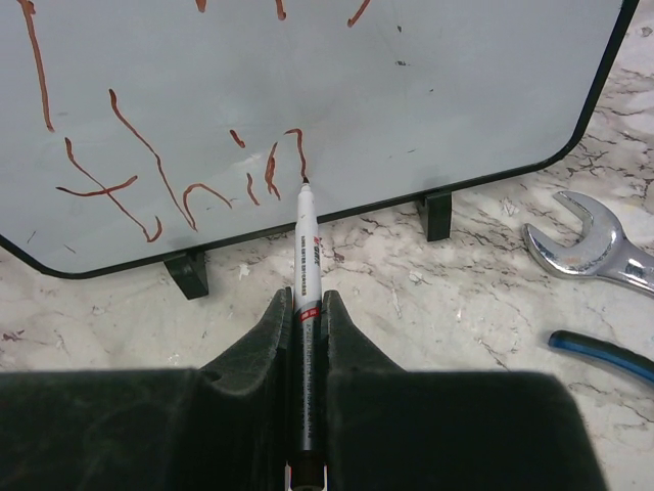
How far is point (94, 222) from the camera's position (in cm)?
19.6

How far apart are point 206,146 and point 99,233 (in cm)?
8.5

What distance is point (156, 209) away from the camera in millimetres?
189

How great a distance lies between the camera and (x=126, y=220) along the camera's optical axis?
0.641 ft

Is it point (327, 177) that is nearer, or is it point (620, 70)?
point (327, 177)

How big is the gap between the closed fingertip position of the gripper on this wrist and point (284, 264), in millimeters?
92

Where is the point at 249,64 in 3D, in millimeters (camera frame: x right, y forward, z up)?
(-29, 144, 66)

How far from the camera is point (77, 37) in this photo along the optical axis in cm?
12.5

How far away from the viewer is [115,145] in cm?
15.9

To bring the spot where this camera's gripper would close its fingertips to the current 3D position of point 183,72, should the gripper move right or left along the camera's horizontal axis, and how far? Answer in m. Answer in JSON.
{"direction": "left", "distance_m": 0.045}

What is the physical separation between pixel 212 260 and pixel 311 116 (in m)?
0.118

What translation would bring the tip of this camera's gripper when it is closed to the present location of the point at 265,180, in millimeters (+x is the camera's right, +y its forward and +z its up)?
(-25, 41, 52)

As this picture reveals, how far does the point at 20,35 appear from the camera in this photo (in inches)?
4.91

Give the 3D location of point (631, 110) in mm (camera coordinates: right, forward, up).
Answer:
(180, 236, 82)

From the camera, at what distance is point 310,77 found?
0.152m

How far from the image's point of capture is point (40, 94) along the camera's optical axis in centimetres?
14.1

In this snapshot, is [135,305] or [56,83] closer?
[56,83]

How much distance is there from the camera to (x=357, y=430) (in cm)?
3.1

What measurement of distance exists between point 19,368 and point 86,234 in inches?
4.36

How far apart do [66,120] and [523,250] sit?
227 mm

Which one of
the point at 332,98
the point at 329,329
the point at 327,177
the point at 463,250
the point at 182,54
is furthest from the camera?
the point at 463,250

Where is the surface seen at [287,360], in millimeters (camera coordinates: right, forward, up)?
(-10, 93, -26)

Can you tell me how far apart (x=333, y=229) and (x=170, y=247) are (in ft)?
0.302

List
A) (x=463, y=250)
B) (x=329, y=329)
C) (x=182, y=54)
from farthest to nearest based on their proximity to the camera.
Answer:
(x=463, y=250) → (x=182, y=54) → (x=329, y=329)

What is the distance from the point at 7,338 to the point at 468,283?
28.3 cm

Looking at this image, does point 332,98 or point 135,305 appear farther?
point 135,305

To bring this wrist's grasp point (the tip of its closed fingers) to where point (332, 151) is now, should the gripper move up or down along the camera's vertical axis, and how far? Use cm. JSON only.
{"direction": "up", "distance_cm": 6.4}
